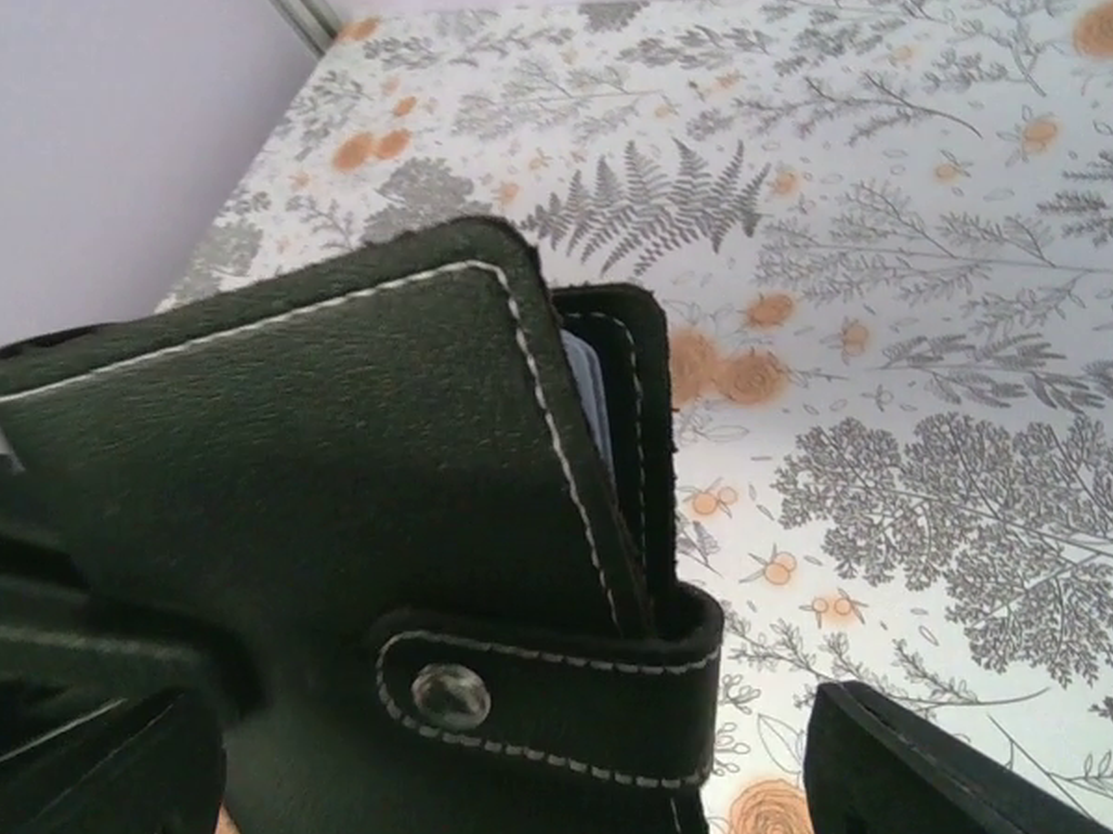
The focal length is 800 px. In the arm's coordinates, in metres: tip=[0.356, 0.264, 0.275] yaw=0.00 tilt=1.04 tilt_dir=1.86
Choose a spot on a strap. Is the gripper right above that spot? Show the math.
Strap: pixel (597, 706)
Where the gripper would land: (521, 729)
Offset right in the picture ≈ 0.011 m
Offset up in the picture ≈ 0.001 m
Picture right, in the arm's axes = (cos(yaw), sin(yaw)) = (cos(0.00), sin(0.00)) = (1.000, 0.000)
Picture up, in the arm's axes = (-sin(yaw), cos(yaw)) = (0.000, 1.000)
Move = offset right × picture right + offset up × picture up = 0.011 × (1.000, 0.000) + 0.001 × (0.000, 1.000) = (0.011, 0.001) m
Target = tip + move = (0.356, 0.264) + (0.011, 0.001) = (0.367, 0.265) m
Distance to move = √(0.011² + 0.001²) = 0.011 m
Lined up (within 0.02 m)? 0.011 < 0.02, so yes
